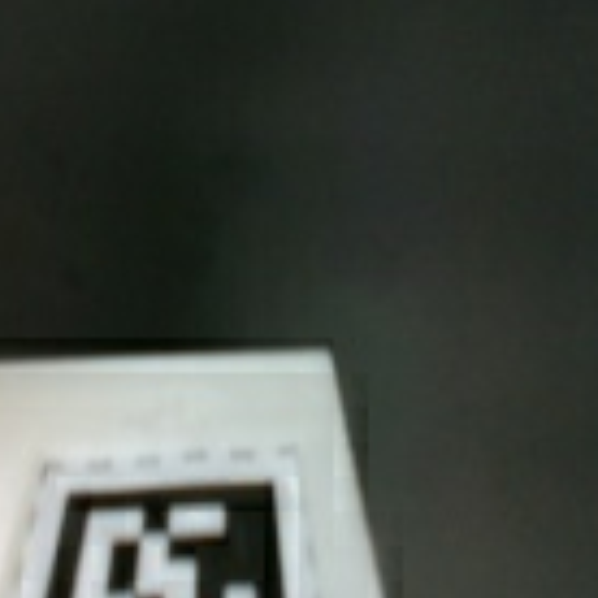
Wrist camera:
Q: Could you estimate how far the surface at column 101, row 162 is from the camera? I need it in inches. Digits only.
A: 4.8
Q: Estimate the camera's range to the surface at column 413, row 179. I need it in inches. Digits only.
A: 5.1
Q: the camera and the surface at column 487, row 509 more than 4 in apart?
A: Yes.
